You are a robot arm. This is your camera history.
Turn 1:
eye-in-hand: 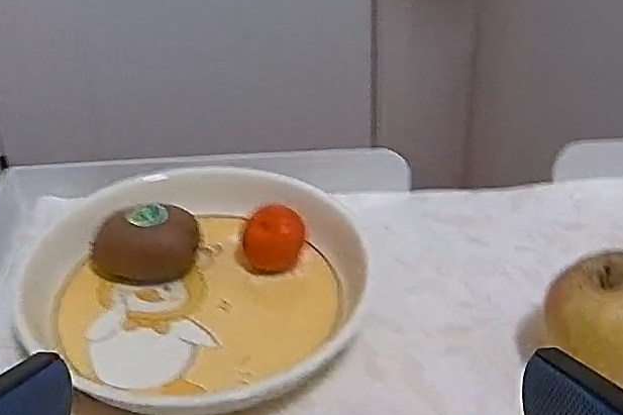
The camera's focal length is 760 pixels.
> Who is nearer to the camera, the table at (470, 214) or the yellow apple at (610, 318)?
yellow apple
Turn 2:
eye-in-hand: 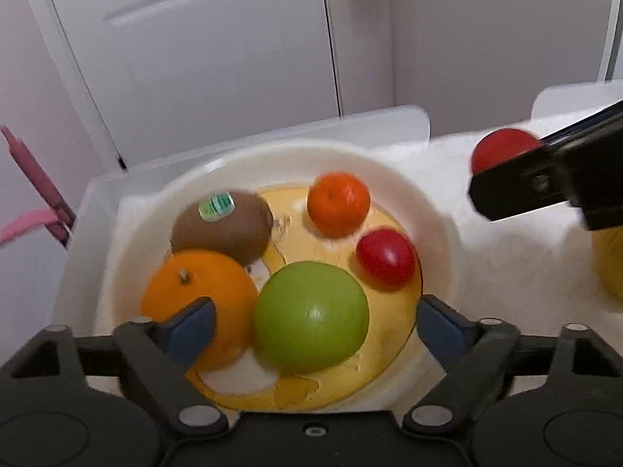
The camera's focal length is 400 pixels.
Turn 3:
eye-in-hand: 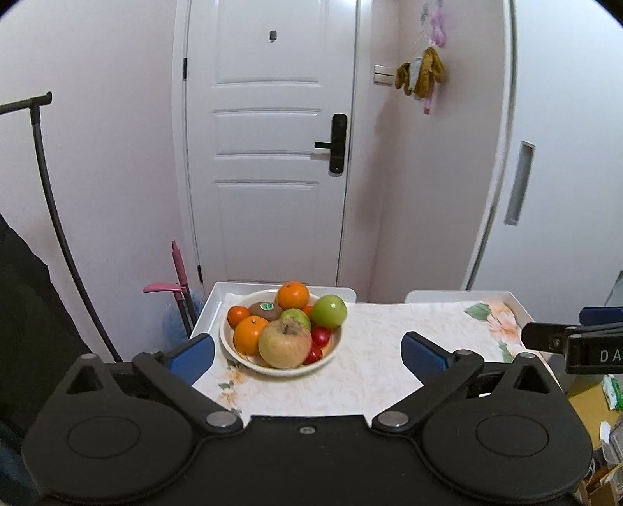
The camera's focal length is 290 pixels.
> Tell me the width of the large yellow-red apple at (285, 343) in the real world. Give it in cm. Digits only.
7.1
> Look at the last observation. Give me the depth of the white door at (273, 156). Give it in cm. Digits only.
122.4
